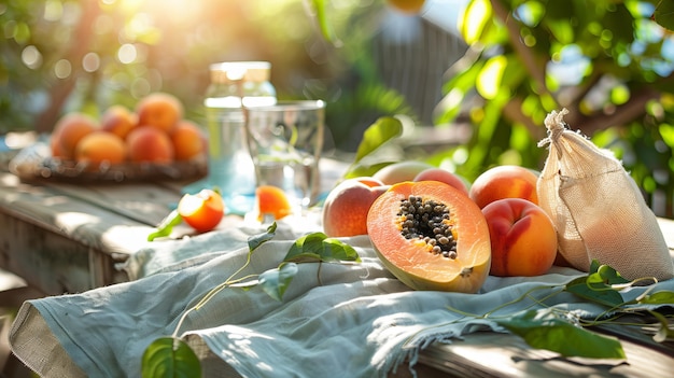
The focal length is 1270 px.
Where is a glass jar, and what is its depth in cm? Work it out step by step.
Position in the image: (234, 128)
Endpoints: (228, 212), (238, 61)
Size in the image = sqrt((238 - 228)^2 + (212 - 61)^2) = 151 px
Actual size: about 19.9 cm
Depth = focal length * actual size / size in the image = 1270 * 19.9 / 151 = 167.4 cm
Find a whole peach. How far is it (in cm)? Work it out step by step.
Position in the image: (520, 238)
Endpoints: (503, 199), (536, 275)
Size in the image = sqrt((536 - 503)^2 + (275 - 199)^2) = 83 px
Actual size: about 7.5 cm
Depth = focal length * actual size / size in the image = 1270 * 7.5 / 83 = 114.8 cm
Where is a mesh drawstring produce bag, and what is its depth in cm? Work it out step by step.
Position in the image: (598, 208)
Endpoints: (546, 117), (658, 279)
Size in the image = sqrt((658 - 546)^2 + (279 - 117)^2) = 197 px
Actual size: about 17.6 cm
Depth = focal length * actual size / size in the image = 1270 * 17.6 / 197 = 113.5 cm
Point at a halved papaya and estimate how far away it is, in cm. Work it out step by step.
Position in the image: (431, 237)
Endpoints: (375, 200), (488, 275)
Size in the image = sqrt((488 - 375)^2 + (275 - 200)^2) = 136 px
Actual size: about 12.0 cm
Depth = focal length * actual size / size in the image = 1270 * 12.0 / 136 = 112.1 cm
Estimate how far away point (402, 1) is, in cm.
164.4
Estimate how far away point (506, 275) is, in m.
1.164
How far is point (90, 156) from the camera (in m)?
1.867
